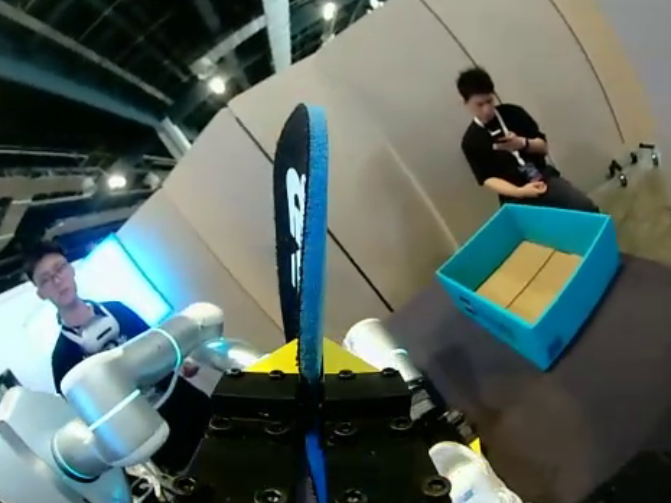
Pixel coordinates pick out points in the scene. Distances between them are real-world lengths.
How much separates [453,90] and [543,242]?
1339 millimetres

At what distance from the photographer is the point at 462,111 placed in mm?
1650

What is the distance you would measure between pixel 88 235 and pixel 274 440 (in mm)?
6748

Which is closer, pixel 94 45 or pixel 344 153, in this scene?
pixel 344 153

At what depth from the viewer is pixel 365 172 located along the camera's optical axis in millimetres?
1764

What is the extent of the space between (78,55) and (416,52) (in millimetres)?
4265

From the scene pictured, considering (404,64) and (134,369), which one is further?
(404,64)

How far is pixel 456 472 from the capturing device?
36.5 centimetres

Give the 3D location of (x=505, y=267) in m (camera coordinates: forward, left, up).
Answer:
(0.774, -0.488, -0.053)

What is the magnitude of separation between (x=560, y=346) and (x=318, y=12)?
6395 millimetres

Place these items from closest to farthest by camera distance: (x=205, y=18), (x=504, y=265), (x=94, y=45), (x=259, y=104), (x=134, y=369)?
(x=134, y=369) < (x=504, y=265) < (x=259, y=104) < (x=94, y=45) < (x=205, y=18)

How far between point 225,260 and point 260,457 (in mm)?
2046

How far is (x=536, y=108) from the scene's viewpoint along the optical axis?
1.519 meters

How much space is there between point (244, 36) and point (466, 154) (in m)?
4.916

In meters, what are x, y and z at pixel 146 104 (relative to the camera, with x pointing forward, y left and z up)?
(4.273, 3.421, 2.645)

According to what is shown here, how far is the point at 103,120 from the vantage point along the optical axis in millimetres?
3820

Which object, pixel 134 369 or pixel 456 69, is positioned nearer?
pixel 134 369

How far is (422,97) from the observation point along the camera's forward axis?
5.413 ft

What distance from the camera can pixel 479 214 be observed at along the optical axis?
1.913 metres

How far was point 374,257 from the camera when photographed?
1824 mm

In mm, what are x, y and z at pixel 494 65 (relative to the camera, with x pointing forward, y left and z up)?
(1466, -1035, 1142)

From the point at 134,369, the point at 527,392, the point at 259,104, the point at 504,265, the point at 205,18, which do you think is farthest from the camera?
the point at 205,18

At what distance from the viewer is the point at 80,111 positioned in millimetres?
3180
